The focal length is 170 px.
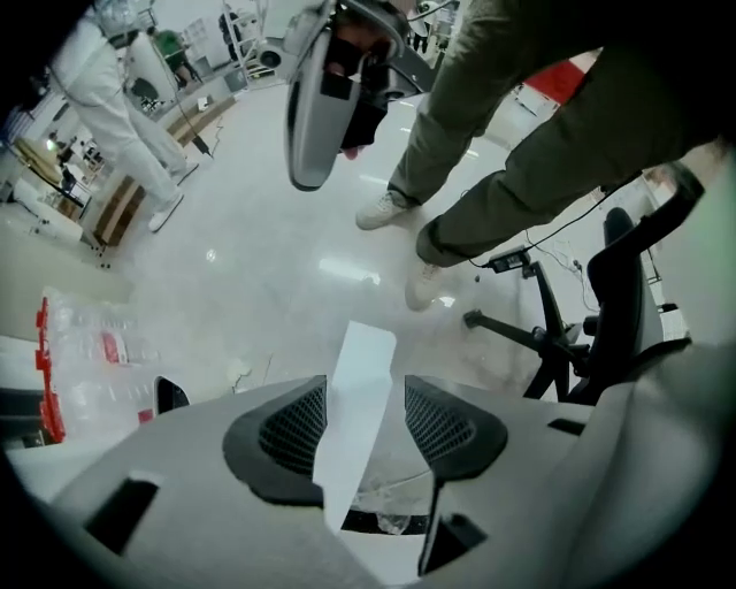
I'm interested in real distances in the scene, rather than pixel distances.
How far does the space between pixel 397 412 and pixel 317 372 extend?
0.255 meters

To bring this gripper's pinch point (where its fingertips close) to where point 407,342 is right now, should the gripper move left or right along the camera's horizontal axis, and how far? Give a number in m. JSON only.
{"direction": "right", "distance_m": 0.110}

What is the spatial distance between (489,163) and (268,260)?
1233 millimetres

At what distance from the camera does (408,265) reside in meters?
0.559

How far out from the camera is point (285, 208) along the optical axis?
0.603 meters

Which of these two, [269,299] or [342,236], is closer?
[269,299]

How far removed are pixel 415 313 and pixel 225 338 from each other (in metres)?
0.624

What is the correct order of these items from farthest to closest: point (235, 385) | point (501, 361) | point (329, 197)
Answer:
1. point (329, 197)
2. point (501, 361)
3. point (235, 385)

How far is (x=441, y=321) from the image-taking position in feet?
1.687

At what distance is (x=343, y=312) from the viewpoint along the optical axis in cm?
51.1

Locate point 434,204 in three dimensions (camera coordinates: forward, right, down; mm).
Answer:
(633, 267, -351)

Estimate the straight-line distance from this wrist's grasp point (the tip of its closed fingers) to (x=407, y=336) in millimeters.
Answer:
412

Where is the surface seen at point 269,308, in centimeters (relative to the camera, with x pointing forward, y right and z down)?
(50.4, -30.8, 5.6)

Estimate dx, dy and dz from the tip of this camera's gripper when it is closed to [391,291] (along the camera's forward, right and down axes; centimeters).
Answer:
(42.3, 6.6, -5.2)

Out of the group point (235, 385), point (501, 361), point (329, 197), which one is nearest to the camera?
point (235, 385)

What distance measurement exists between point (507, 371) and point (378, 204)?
2.431 feet

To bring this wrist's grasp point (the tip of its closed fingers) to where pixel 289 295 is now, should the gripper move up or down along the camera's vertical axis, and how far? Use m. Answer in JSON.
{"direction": "up", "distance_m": 0.041}

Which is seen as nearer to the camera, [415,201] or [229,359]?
[229,359]

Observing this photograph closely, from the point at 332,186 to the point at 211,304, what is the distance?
645 mm

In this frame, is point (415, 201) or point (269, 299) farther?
point (415, 201)

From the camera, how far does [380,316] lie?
1.675 ft

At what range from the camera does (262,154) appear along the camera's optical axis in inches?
27.60

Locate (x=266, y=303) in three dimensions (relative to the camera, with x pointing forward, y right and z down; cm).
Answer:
(50.8, -32.3, 3.8)

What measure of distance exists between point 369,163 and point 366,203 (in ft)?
0.820

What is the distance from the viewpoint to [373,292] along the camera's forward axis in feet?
1.736

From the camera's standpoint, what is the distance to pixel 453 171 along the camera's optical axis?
0.696 m

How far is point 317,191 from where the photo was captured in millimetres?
628
